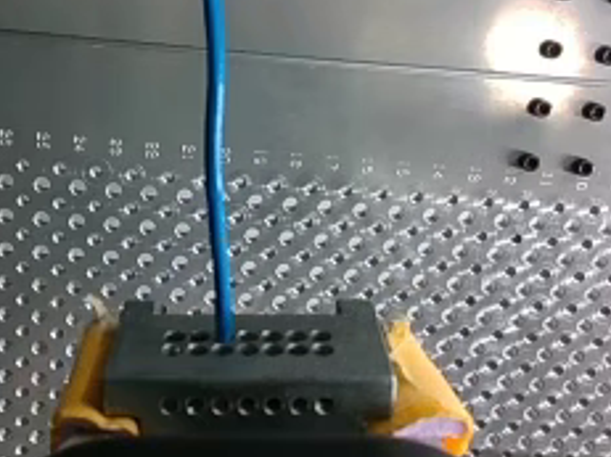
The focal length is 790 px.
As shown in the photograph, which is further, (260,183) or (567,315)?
(567,315)

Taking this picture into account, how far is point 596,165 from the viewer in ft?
1.507

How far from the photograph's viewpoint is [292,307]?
0.468m

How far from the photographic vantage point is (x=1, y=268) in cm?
44.4

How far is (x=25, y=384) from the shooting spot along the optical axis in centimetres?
46.7

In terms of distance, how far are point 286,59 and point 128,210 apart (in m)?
0.122

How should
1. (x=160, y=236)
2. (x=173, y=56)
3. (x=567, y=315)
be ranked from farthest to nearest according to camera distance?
1. (x=567, y=315)
2. (x=160, y=236)
3. (x=173, y=56)

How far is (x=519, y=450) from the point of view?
0.511 metres

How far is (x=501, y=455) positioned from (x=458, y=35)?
0.852 feet

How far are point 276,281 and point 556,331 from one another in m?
0.170

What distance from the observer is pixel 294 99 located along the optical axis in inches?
17.01

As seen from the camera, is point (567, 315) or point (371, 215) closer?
point (371, 215)

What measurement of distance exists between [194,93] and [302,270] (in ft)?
0.389

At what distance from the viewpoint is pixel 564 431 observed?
0.509m

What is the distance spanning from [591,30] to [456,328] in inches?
7.09

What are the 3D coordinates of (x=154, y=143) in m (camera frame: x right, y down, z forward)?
(-0.083, -0.047, 0.432)

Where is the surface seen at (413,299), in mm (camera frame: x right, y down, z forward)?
(63, 42, 473)

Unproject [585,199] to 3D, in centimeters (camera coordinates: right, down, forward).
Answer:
(15.6, -1.6, 46.5)

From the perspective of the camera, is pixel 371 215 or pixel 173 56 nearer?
pixel 173 56

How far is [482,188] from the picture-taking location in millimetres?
457

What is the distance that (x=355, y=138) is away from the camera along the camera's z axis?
0.442 meters

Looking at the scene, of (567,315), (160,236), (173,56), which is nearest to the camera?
(173,56)

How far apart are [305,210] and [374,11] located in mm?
112
